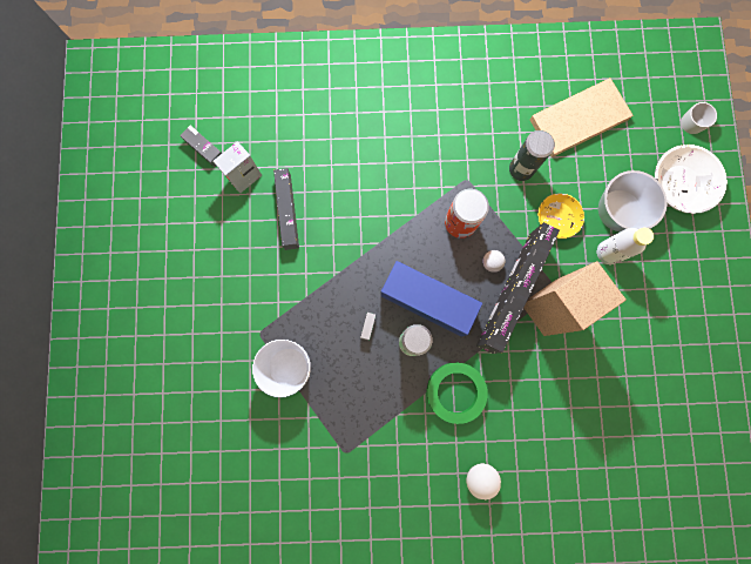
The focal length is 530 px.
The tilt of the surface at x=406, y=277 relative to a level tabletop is 0 degrees.
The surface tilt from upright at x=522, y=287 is 89 degrees.
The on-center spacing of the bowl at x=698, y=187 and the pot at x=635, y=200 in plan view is 137 mm.
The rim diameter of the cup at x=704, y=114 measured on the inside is 49 mm.
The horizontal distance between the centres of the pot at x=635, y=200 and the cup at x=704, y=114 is 250 mm.
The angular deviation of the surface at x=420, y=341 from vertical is 90 degrees.
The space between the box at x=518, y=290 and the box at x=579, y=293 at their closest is 11 mm.
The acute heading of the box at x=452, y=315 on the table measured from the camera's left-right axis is 27 degrees.
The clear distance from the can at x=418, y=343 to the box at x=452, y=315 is 27 mm.
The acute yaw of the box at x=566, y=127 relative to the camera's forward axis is 65 degrees.
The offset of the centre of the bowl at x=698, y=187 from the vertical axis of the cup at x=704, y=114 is 140 mm.
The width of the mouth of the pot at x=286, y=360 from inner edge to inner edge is 100 mm.
